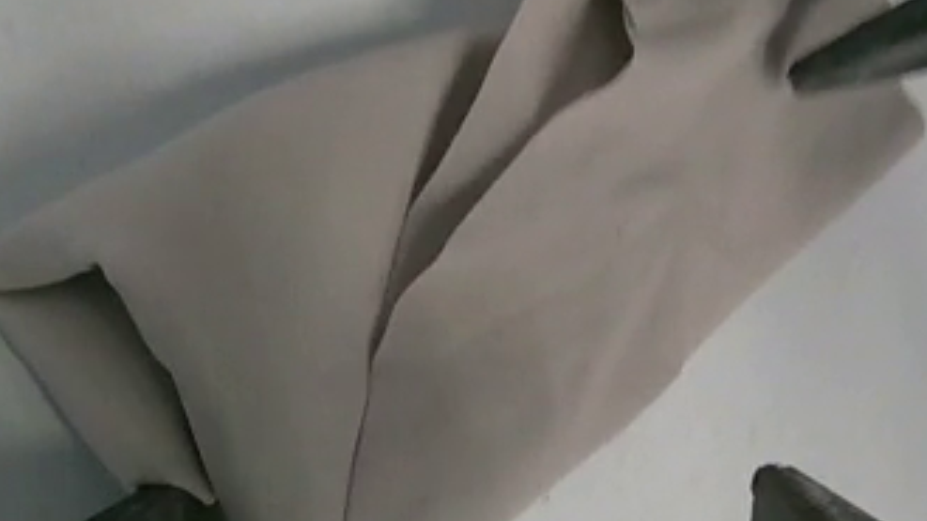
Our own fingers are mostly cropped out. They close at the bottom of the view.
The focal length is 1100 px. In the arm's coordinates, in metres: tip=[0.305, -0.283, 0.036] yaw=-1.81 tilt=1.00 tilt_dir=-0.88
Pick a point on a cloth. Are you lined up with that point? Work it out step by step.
Cloth: pixel (353, 316)
Going straight down, the gripper lands at: (371, 474)
Error right in the image ≈ -0.005 m
Error up in the image ≈ 0.025 m
Image right, in the arm's axes = (cos(yaw), sin(yaw)) = (cos(-1.81), sin(-1.81)) = (-0.237, -0.972)
Image up, in the arm's axes = (-sin(yaw), cos(yaw)) = (0.972, -0.237)
Move = error right × image right + error up × image up = -0.005 × (-0.237, -0.972) + 0.025 × (0.972, -0.237) = (0.025, -0.001) m
Target = tip + move = (0.305, -0.283) + (0.025, -0.001) = (0.330, -0.284) m
Length of the move = √(0.025² + (-0.001)²) = 0.025 m
Lined up (within 0.02 m)? 0.025 ≥ 0.02, so no
